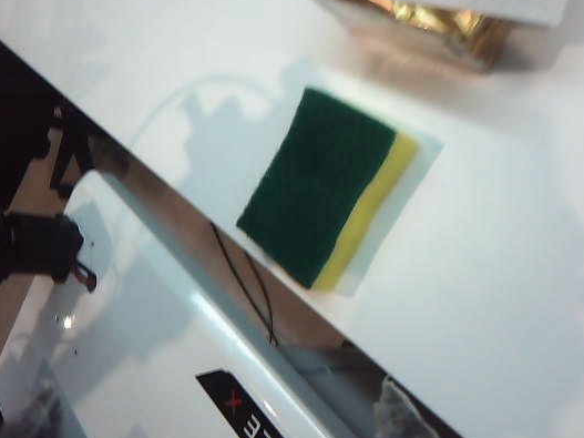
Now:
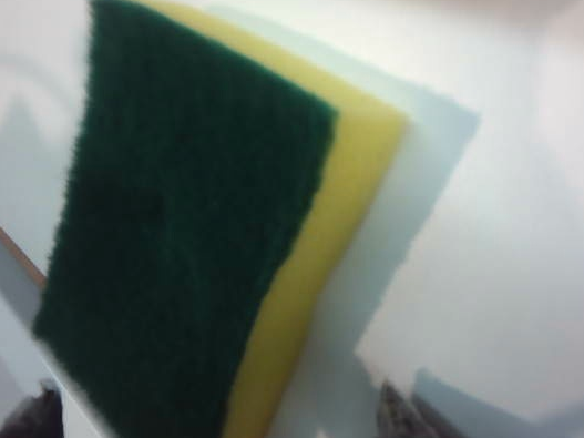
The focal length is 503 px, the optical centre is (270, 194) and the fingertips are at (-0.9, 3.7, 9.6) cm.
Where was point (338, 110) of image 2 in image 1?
[397, 132]
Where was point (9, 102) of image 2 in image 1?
[222, 102]
